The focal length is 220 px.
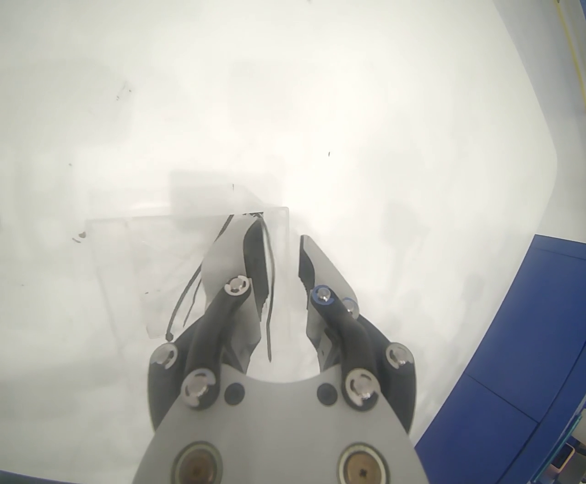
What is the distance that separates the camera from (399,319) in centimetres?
24.5

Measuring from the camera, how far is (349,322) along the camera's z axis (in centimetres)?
7.8

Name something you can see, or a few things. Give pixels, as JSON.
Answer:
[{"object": "clear plastic sheet", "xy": [129, 257]}, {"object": "loose black strand", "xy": [272, 294]}]

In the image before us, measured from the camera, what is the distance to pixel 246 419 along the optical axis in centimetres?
5.3

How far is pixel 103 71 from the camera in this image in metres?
0.110

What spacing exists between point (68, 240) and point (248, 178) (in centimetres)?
11.3

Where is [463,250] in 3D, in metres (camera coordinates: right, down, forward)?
(0.221, 0.010, 0.262)

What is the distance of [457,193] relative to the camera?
0.234m

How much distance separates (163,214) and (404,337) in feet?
0.920

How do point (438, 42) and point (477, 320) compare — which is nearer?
point (438, 42)

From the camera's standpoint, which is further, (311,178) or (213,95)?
(311,178)

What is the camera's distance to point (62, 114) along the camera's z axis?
0.107 meters

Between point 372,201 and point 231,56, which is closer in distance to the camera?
point 231,56

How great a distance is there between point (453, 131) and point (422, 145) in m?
0.047

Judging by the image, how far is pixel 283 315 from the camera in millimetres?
184

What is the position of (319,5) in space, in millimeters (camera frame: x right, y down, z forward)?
(25, -165, 141)

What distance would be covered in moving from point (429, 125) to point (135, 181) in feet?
0.808

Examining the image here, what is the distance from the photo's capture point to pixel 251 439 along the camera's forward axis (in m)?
0.050
